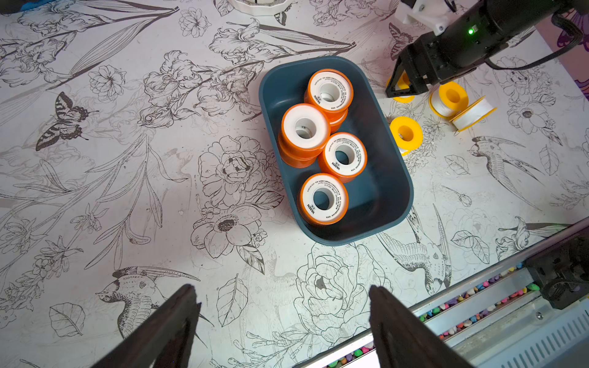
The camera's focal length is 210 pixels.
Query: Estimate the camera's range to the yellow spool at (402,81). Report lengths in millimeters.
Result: That's 347 millimeters.
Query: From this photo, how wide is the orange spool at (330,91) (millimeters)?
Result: About 70 millimeters across.
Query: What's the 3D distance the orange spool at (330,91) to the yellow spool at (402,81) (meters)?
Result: Just about 0.129 meters.
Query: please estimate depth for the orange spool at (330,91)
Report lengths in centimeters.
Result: Depth: 32.6 centimeters.
